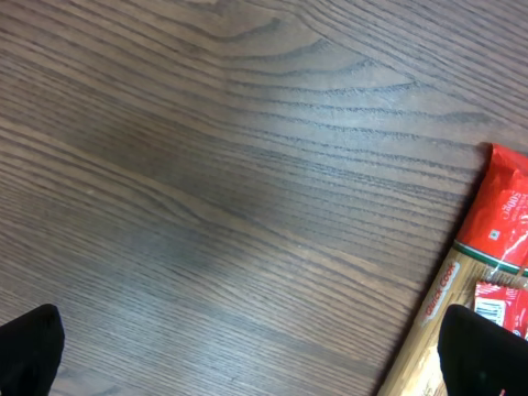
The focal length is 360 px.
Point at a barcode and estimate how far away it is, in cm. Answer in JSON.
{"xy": [490, 308], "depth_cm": 21.4}
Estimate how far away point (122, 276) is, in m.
0.252
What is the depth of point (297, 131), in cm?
22.9
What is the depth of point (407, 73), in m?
0.221
